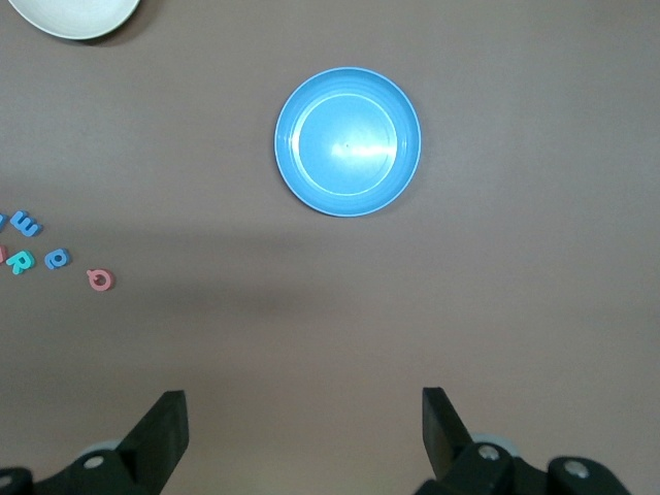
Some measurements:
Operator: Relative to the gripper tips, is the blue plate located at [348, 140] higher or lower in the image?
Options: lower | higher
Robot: higher
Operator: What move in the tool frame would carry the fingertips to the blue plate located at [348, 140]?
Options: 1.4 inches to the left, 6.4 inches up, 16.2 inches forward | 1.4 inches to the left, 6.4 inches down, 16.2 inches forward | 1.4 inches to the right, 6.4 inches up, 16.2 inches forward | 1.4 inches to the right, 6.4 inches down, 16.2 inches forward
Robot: 1.4 inches to the right, 6.4 inches up, 16.2 inches forward
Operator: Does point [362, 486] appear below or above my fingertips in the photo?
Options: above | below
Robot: below
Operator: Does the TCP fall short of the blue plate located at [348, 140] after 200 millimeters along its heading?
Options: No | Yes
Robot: Yes
